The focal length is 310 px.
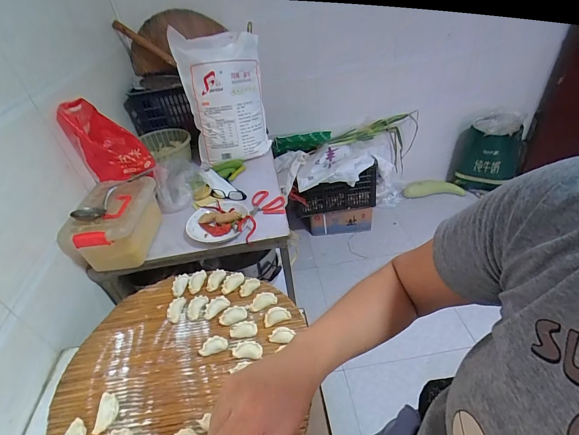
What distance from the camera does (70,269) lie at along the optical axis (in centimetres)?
87.9

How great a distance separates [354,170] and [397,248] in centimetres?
62.6

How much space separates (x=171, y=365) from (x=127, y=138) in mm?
869

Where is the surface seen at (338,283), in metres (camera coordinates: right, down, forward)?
(0.268, 0.363, 1.726)

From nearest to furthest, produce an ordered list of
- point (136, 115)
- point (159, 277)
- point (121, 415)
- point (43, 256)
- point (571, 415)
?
point (571, 415)
point (121, 415)
point (43, 256)
point (159, 277)
point (136, 115)

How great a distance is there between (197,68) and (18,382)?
3.588 feet

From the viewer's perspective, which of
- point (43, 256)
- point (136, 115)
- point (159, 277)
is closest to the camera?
point (43, 256)

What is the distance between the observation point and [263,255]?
113.7 centimetres

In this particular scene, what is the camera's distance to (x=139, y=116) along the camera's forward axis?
1480mm

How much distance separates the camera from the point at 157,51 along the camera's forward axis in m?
1.684

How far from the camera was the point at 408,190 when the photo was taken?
2.157 meters

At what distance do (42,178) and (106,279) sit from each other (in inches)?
13.45

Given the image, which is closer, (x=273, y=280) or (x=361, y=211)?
(x=273, y=280)

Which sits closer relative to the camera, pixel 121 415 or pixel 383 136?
pixel 121 415

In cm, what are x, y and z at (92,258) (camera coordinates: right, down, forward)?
(-55.0, 11.4, 87.4)

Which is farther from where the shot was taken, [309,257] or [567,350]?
[309,257]

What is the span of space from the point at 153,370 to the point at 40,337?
36.8 centimetres

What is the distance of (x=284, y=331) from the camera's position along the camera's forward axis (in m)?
0.593

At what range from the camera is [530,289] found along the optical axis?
227mm

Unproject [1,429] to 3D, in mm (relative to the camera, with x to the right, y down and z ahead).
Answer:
(-547, 402, 593)

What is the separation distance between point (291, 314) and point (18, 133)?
2.748 ft

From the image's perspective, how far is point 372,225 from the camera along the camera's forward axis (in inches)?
79.18

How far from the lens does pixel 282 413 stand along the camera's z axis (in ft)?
0.827
